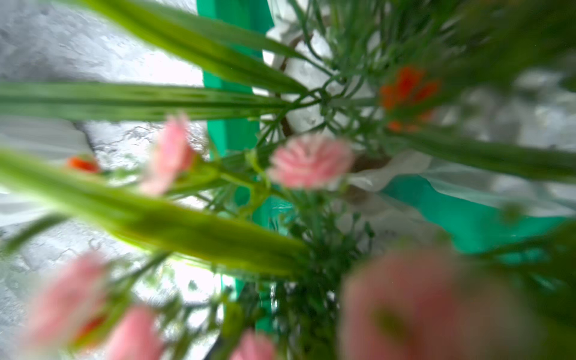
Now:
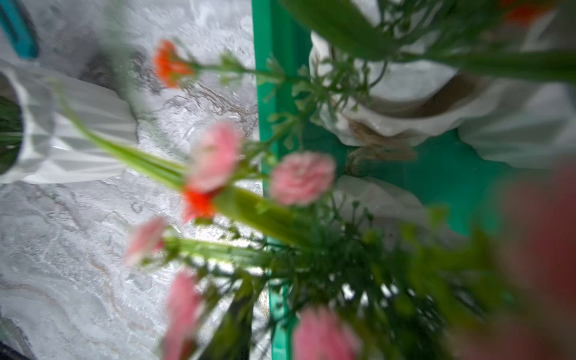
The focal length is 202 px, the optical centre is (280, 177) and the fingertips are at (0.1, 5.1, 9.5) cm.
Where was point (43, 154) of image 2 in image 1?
out of view
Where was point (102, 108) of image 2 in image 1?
[53, 143]
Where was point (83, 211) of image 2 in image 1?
[35, 249]
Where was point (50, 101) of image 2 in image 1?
out of view
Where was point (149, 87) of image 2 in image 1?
[107, 118]
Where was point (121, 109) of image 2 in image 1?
[75, 141]
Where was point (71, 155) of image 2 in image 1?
[10, 198]
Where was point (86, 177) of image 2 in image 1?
[33, 217]
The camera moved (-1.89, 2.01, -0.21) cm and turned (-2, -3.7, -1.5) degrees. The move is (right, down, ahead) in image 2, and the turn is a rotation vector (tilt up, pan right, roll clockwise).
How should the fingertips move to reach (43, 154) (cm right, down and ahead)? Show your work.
Match in image 1: out of view, so can't triangulate
Depth by eye ≈ 14.7 cm
Right of the camera = (x − centre x) × depth / focal length = (43 − 280) × 14.7 / 202 = -17.2 cm
Down from the camera = (y − centre y) × depth / focal length = (154 − 177) × 14.7 / 202 = -1.7 cm
Offset = (right, down, depth) − fingertips = (-17.2, -1.7, 14.7) − (0.1, 5.1, 9.5) = (-17.3, -6.8, 5.2) cm
Between the fingers? no
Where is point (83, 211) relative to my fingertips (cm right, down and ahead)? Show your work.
Match in image 1: (35, 249)
Lens distortion: small, but non-square pixels can throw off triangulation
Depth by eye ≈ 23.4 cm
Right of the camera ≈ -22.9 cm
Down from the camera ≈ 3.7 cm
Offset = (right, down, depth) − fingertips = (-22.9, 3.7, 23.4) − (0.1, 5.1, 9.5) = (-23.0, -1.4, 13.9) cm
Between the fingers? no
